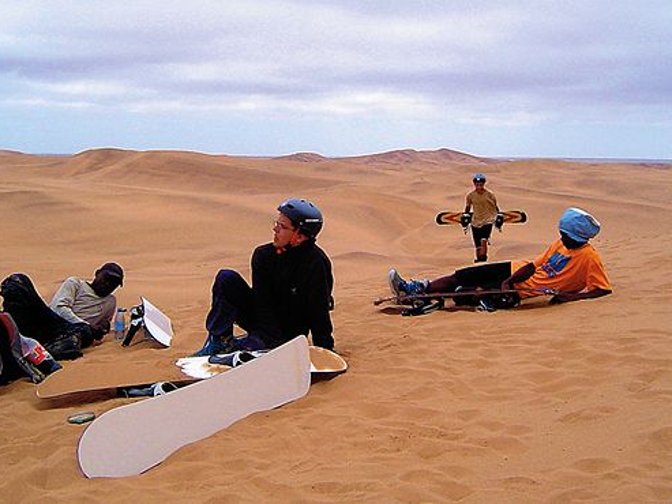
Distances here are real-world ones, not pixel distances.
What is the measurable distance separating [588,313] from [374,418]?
3.05m

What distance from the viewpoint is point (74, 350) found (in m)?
6.81

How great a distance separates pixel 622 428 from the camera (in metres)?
4.12

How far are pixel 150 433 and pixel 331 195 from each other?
23000 millimetres

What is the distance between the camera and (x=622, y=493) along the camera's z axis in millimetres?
3344

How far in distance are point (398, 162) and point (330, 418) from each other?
75480 mm

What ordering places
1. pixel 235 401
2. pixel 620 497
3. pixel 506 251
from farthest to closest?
pixel 506 251 → pixel 235 401 → pixel 620 497

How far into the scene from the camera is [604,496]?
3345 mm

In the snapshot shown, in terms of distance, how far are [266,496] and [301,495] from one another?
0.55ft

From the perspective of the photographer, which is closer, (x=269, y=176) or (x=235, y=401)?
(x=235, y=401)

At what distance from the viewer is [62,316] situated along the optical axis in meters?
6.95

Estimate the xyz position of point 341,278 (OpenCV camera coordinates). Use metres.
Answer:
(0.09, 0.45, 13.17)

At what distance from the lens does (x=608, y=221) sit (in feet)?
77.6

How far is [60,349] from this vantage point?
22.1ft

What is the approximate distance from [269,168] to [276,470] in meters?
43.4

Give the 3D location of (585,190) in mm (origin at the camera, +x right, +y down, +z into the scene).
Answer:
(10122, -2517, 31677)

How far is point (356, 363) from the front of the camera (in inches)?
241

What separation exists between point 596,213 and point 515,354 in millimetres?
20211

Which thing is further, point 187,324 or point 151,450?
point 187,324

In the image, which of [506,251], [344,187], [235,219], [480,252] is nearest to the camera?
[480,252]

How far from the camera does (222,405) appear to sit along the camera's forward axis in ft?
15.3

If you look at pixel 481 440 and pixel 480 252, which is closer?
pixel 481 440

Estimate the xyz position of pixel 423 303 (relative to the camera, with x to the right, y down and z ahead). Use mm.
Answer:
(912, 535, 8150)
